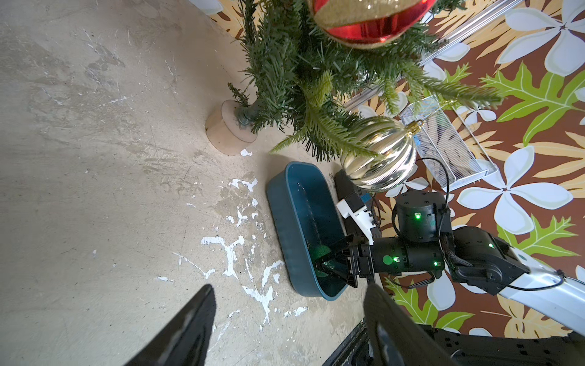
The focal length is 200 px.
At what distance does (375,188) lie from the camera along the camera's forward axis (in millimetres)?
212

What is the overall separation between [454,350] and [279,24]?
1.897ft

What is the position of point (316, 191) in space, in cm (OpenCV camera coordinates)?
(6.4, 2.4, 51.8)

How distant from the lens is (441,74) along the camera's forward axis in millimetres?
738

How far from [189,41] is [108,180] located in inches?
11.96

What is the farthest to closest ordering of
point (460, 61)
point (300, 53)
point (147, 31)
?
1. point (460, 61)
2. point (147, 31)
3. point (300, 53)

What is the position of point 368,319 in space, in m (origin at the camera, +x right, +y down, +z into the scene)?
(0.036, 0.060, 0.094)

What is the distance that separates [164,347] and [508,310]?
2.840ft

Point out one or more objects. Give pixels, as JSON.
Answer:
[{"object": "gold-and-white bauble", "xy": [382, 156]}]

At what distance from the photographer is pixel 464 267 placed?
28.8 cm

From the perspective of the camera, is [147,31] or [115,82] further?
[147,31]

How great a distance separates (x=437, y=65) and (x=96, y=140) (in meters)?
0.986

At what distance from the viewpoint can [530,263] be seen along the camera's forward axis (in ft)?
0.951

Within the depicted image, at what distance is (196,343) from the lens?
0.258ft

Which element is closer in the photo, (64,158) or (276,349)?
(64,158)

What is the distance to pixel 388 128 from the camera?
196mm

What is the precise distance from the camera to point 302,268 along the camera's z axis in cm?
34.0

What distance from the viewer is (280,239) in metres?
0.379
